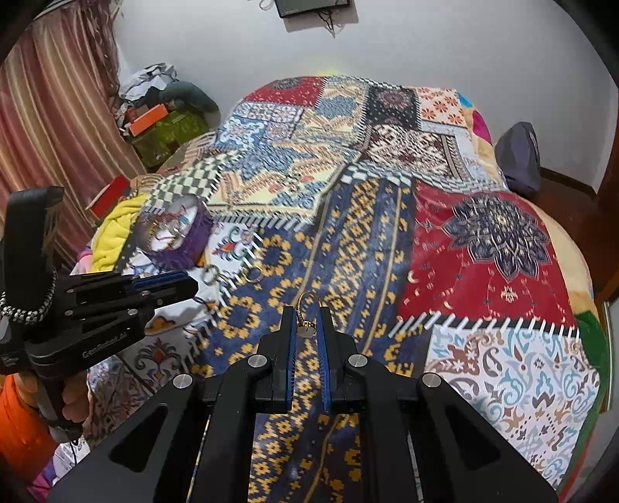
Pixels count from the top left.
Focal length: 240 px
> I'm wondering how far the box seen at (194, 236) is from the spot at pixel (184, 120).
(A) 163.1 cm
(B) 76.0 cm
(A) 163.1 cm
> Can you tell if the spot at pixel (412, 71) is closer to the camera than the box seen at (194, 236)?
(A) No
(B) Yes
(A) No
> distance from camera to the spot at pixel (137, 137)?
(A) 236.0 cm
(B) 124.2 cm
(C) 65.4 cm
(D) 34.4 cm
(B) 124.2 cm
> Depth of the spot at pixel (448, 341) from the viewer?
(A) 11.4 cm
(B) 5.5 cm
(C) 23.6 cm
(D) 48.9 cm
(A) 11.4 cm
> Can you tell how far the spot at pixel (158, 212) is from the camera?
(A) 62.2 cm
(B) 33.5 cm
(B) 33.5 cm
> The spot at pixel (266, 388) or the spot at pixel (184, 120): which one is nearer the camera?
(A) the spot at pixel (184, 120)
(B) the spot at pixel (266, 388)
(B) the spot at pixel (266, 388)
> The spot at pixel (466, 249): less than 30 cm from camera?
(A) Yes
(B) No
(A) Yes
